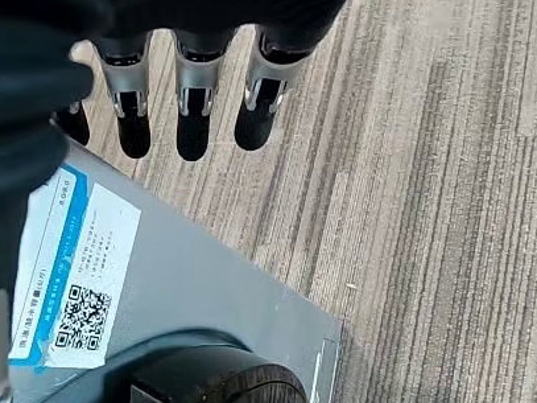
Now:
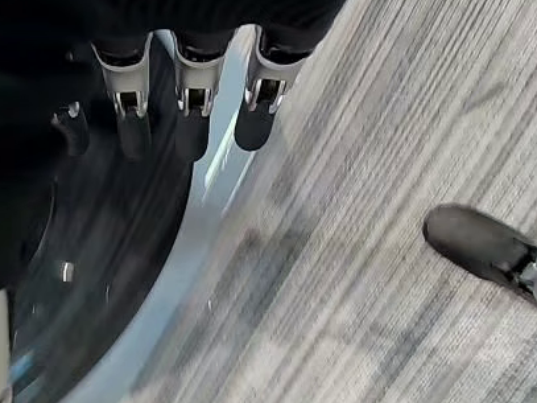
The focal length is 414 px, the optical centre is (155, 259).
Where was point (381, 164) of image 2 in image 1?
[488, 372]
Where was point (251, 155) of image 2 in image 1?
[332, 381]
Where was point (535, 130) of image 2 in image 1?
out of view
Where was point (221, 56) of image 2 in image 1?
on the gripper
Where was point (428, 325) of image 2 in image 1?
out of view
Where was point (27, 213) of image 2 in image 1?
on the gripper
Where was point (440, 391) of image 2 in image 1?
out of view
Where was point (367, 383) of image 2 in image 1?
out of view
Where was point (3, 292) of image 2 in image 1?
on the gripper
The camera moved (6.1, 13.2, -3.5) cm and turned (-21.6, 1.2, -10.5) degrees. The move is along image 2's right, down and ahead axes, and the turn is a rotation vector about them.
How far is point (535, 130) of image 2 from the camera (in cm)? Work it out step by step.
In image 1: out of view, so can't triangulate
Depth by eye ≈ 47.6 cm
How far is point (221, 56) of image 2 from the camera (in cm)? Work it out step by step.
In image 1: it moves with the camera, so can't triangulate
Depth by eye ≈ 13.0 cm
